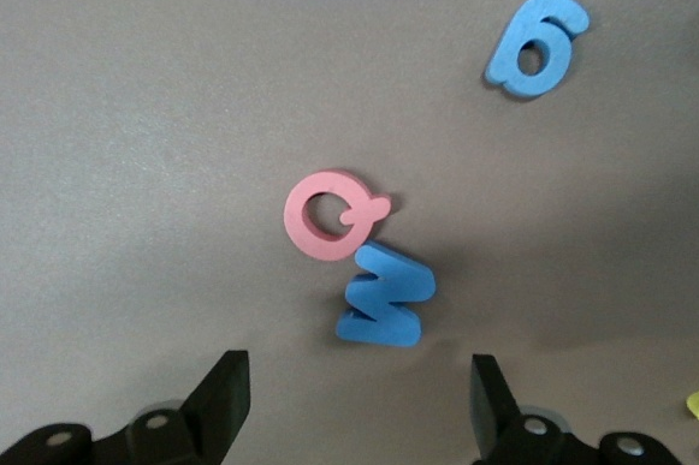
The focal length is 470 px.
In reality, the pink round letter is 0.03 m wide.
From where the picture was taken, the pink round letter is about 0.16 m away.
